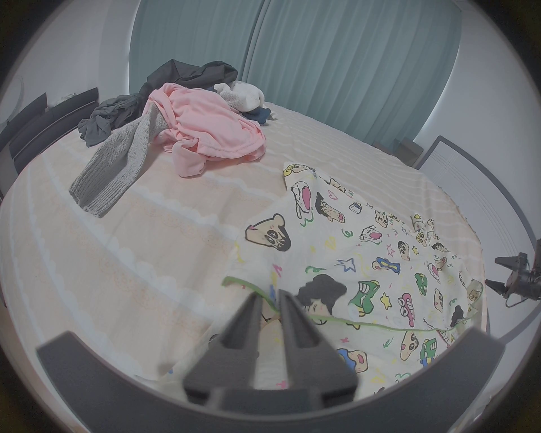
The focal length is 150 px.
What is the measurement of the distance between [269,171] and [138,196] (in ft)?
0.679

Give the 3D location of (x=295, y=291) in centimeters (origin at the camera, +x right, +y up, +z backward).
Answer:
(2.1, -6.1, -10.9)

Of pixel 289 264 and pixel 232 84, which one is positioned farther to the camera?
pixel 232 84

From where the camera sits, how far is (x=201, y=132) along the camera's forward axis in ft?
0.653

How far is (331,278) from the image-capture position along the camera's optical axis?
13.3 cm

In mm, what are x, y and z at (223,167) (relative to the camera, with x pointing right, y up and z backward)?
(-77, 80, -227)

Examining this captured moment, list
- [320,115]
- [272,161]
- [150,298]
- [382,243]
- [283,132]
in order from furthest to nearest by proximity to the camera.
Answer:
[320,115] → [283,132] → [272,161] → [382,243] → [150,298]

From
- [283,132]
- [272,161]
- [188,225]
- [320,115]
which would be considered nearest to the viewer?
[188,225]

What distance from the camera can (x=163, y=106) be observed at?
178 millimetres

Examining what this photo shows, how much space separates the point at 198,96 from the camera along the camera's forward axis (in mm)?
202

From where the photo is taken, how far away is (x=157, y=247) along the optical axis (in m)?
0.119

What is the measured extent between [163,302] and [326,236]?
18.6 cm

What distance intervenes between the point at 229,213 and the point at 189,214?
1.82 inches

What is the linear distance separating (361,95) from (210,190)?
4.885 ft

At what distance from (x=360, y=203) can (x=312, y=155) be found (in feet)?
0.626

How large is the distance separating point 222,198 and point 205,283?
10.8cm

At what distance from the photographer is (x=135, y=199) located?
0.476ft

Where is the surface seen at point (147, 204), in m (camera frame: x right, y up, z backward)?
(-0.150, 0.014, -0.146)

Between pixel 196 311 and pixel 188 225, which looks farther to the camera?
pixel 188 225

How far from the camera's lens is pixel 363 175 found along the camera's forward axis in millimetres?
397

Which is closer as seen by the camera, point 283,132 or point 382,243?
point 382,243

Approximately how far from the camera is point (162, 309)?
0.289 ft

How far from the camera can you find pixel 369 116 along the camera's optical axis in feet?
3.278
